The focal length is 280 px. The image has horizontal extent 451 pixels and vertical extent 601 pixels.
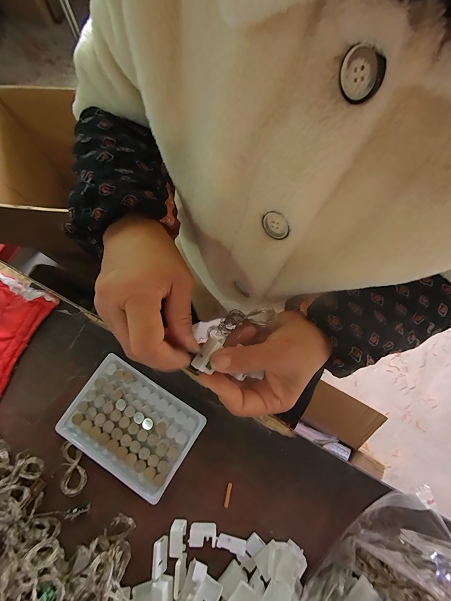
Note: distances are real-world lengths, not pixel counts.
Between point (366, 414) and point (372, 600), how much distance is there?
23.94 inches

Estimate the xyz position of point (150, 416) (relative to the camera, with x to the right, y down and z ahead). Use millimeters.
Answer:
(-80, 123, 293)

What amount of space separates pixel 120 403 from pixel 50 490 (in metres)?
0.11

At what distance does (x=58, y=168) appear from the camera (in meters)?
0.93

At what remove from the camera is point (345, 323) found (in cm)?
24.1

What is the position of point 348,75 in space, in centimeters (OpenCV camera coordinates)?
(6.4, -11.8, 14.5)

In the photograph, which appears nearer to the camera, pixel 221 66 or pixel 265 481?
pixel 221 66

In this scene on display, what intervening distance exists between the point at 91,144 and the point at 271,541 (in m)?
0.42

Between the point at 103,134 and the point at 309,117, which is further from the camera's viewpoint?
the point at 103,134

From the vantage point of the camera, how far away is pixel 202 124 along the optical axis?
19.5cm

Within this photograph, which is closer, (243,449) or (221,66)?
(221,66)

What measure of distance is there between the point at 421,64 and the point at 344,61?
0.04 metres

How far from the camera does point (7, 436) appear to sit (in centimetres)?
29.6

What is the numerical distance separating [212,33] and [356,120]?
9.7 cm

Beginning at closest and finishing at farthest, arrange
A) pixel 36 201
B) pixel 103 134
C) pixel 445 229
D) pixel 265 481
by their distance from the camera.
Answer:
pixel 445 229 → pixel 103 134 → pixel 265 481 → pixel 36 201

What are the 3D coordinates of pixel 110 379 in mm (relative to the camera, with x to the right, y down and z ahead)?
(-127, 87, 306)

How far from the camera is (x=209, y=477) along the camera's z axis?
288 millimetres

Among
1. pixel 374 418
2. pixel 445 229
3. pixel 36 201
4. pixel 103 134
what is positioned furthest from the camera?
pixel 36 201

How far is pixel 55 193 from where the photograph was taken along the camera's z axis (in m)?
0.94

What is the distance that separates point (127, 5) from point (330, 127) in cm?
14.5

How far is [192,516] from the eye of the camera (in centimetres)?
28.0

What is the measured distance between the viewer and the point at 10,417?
301mm

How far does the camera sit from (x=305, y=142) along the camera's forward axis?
6.64 inches
